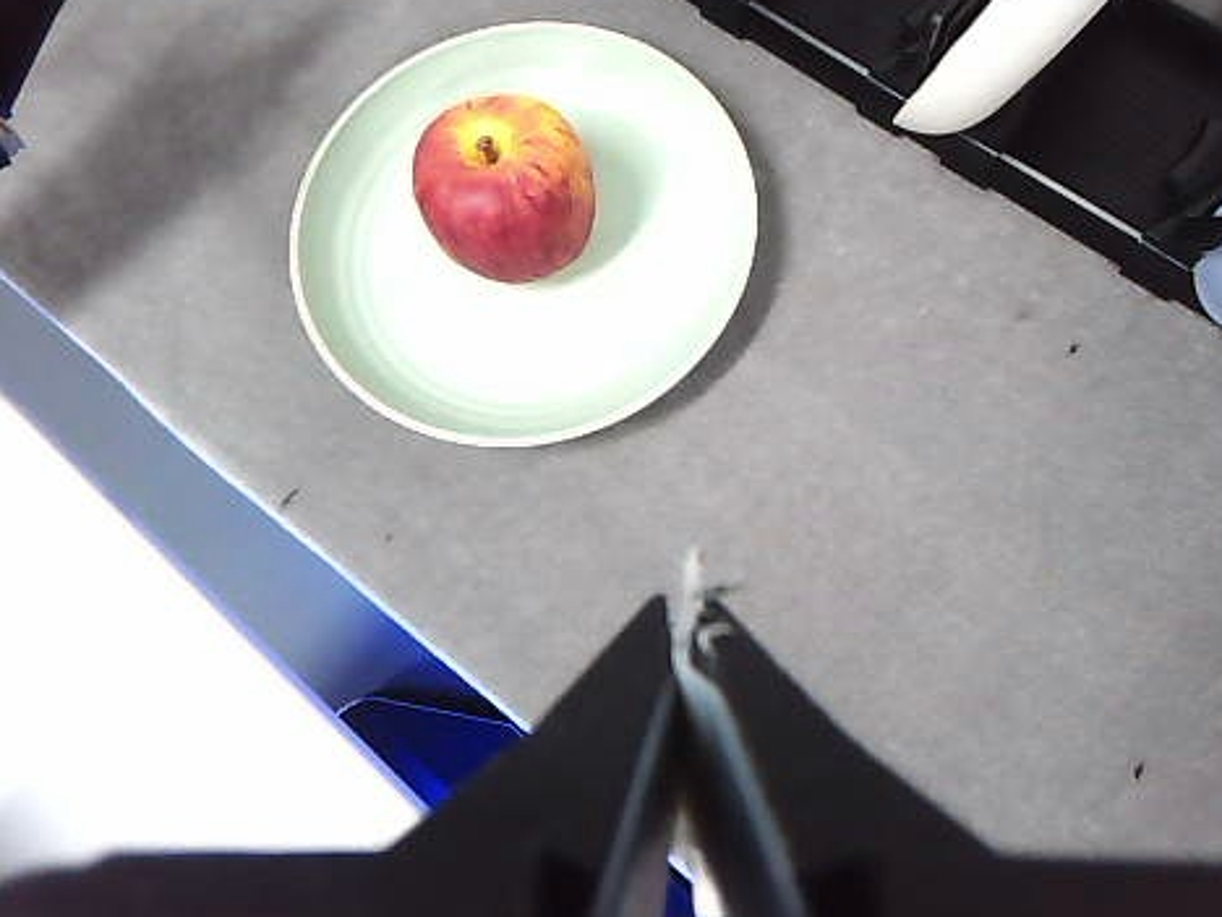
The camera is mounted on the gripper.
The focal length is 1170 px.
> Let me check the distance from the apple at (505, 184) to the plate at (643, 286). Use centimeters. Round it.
About 8 centimeters
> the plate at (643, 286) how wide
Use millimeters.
About 196 millimeters
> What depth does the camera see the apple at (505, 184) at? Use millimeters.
About 450 millimeters
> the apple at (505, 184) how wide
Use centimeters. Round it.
About 7 centimeters
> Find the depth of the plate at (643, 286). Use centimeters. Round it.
About 50 centimeters
